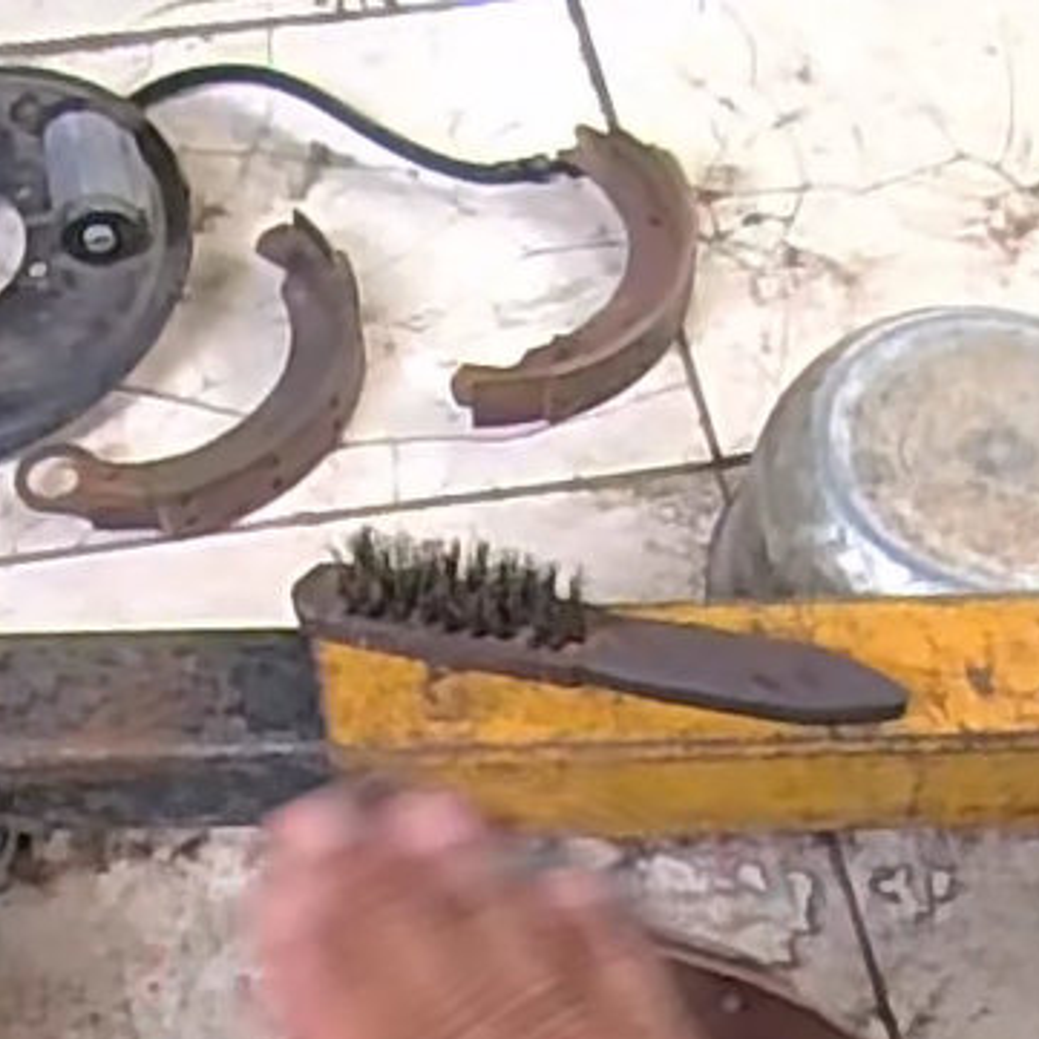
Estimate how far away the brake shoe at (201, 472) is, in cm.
96.9
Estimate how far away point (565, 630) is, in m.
0.662
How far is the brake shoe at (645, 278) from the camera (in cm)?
101.5
